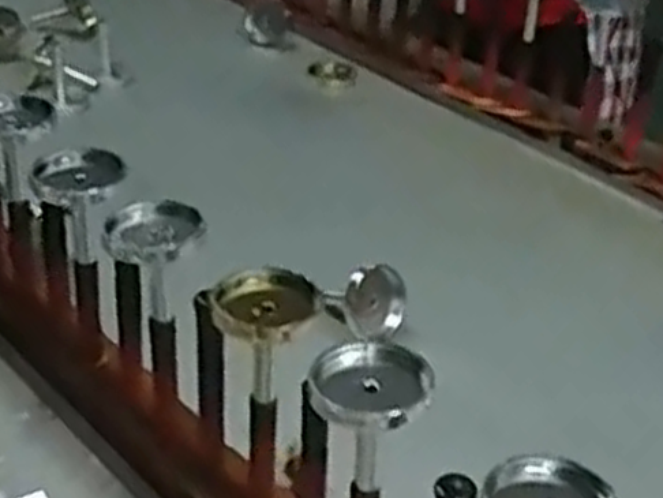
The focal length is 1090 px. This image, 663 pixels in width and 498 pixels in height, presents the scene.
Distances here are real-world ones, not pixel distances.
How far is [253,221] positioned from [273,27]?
42.8cm

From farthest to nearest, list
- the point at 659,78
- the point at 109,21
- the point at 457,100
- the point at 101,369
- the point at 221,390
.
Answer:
the point at 109,21 > the point at 457,100 > the point at 659,78 > the point at 101,369 > the point at 221,390

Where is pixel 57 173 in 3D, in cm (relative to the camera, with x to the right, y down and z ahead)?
(-19.7, -5.4, 80.5)

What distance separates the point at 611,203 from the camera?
3.840 feet

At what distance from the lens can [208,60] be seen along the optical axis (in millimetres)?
1534

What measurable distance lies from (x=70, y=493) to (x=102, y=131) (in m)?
0.691

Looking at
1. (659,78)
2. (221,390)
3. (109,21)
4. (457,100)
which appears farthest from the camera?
(109,21)

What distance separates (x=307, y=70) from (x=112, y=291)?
2.375 ft

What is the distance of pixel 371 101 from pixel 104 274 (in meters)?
0.716

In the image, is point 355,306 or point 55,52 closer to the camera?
point 355,306

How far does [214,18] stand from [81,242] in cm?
85.1

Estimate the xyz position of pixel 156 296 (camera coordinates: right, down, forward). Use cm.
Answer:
(-11.5, 3.1, 73.4)

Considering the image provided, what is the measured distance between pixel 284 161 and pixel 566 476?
0.927 meters

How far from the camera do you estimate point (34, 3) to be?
196.6 centimetres

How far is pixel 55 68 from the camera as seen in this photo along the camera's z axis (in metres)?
1.422

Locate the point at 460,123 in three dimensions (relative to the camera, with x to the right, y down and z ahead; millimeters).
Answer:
(161, -157, 1361)

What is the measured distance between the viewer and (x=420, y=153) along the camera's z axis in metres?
1.326

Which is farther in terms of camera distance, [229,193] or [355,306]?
[229,193]

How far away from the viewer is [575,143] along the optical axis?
1.260 m

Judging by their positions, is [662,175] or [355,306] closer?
[355,306]

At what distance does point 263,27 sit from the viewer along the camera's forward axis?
159.8 cm

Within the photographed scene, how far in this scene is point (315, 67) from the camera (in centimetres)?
147.4

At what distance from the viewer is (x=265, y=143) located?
1.422m
